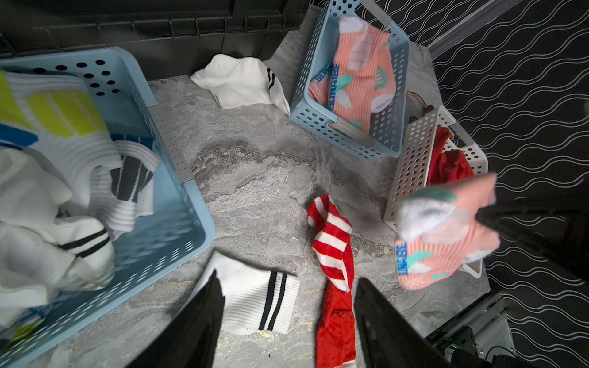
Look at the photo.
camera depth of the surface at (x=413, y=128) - 51.1 cm
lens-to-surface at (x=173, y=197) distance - 26.8 cm
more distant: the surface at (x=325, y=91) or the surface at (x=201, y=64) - The surface at (x=325, y=91)
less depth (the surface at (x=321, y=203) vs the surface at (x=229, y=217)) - The surface at (x=229, y=217)
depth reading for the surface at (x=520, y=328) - 55.4 cm
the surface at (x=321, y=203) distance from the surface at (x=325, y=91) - 20.8 cm
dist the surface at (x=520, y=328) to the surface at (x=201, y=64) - 95.6 cm
